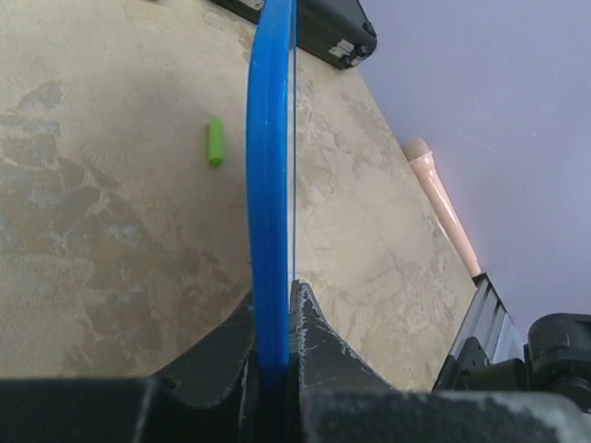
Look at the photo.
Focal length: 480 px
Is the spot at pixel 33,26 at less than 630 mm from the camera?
Yep

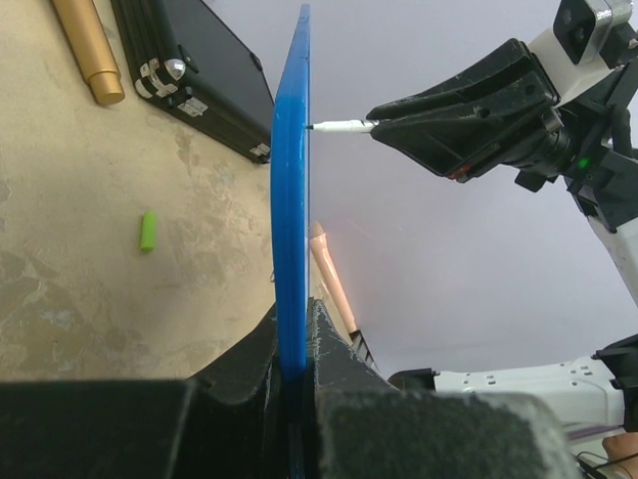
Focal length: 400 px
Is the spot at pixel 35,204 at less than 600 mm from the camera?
Yep

